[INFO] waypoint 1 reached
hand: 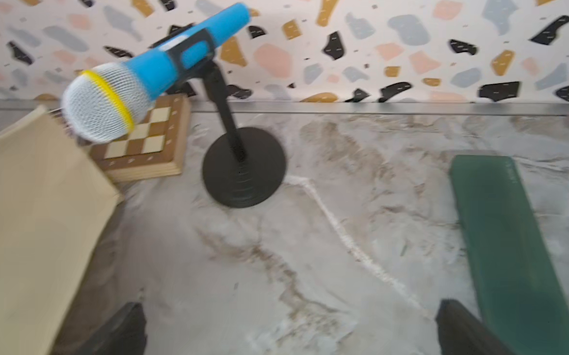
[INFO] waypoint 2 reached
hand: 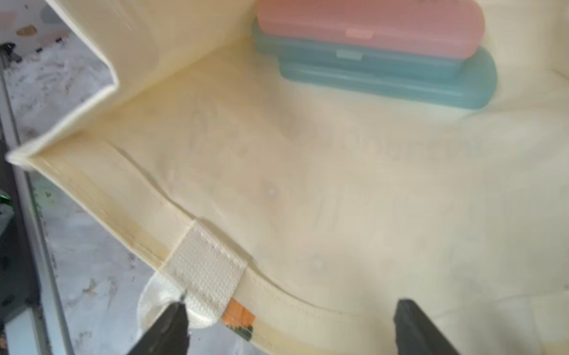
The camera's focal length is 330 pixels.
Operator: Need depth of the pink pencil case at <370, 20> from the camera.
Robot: about 0.273 m
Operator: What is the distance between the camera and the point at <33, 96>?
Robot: about 0.415 m
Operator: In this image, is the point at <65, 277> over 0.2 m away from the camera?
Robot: yep
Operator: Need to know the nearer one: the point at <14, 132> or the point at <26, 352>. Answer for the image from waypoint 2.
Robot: the point at <26, 352>
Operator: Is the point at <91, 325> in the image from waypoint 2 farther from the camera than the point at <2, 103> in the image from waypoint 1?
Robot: nope
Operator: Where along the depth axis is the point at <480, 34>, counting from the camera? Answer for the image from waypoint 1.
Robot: about 0.405 m
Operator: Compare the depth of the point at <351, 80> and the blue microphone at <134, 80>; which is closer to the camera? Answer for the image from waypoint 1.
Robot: the blue microphone at <134, 80>
